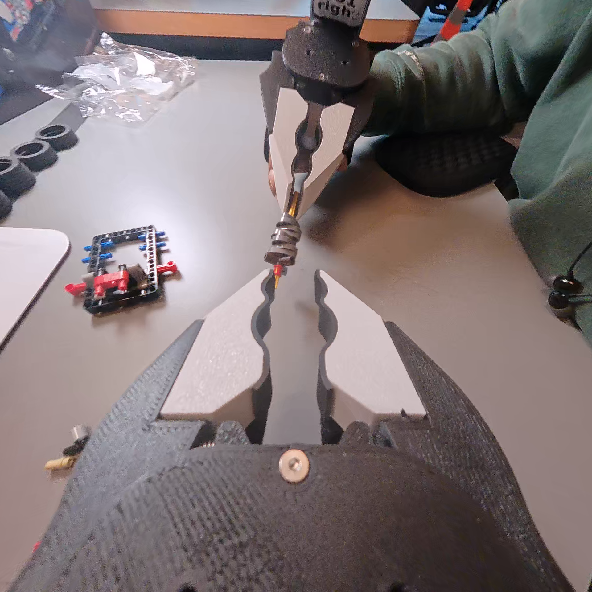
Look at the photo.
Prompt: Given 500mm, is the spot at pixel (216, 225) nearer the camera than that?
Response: yes

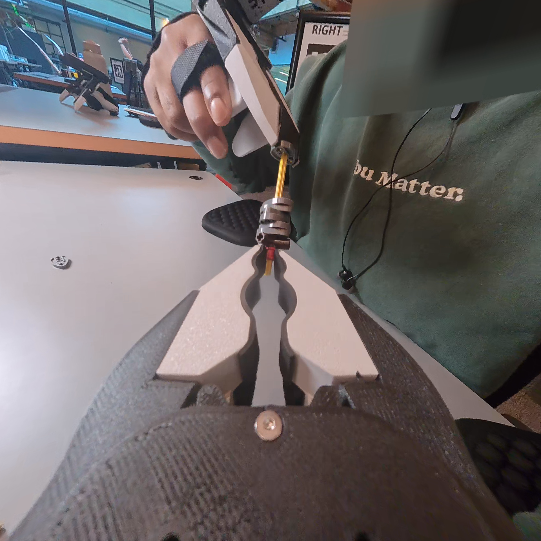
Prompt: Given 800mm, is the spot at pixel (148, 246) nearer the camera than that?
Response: yes

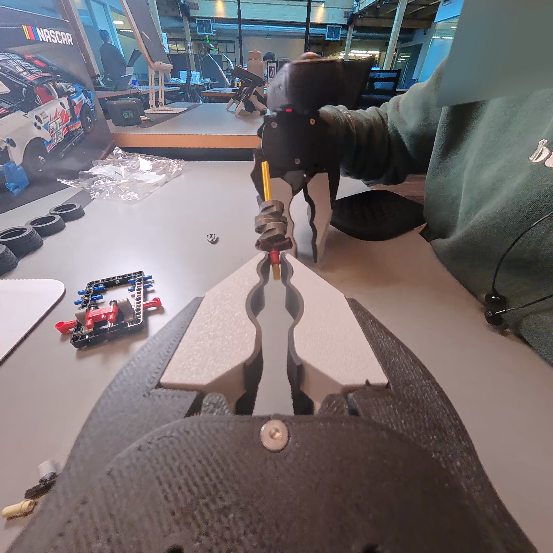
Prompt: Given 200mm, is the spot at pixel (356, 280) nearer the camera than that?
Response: no

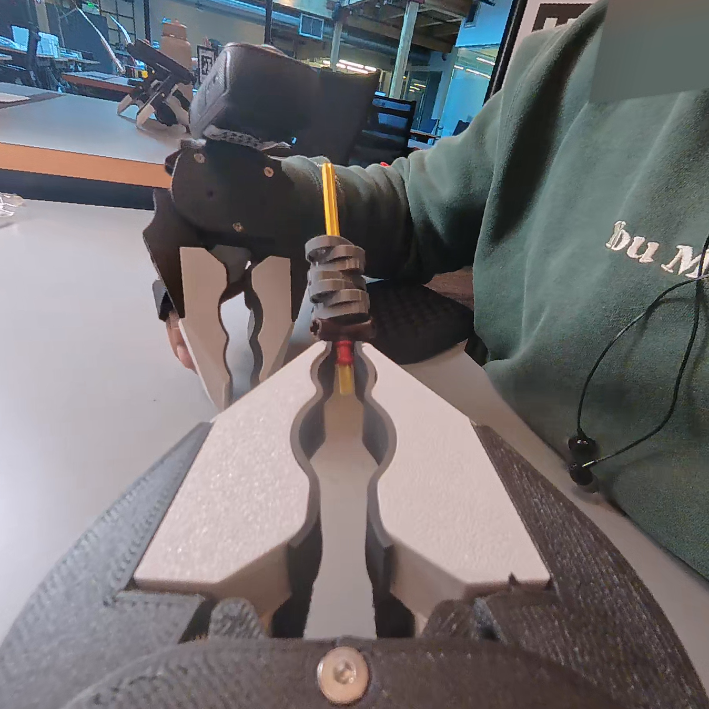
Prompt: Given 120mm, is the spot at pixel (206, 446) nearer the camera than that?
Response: yes

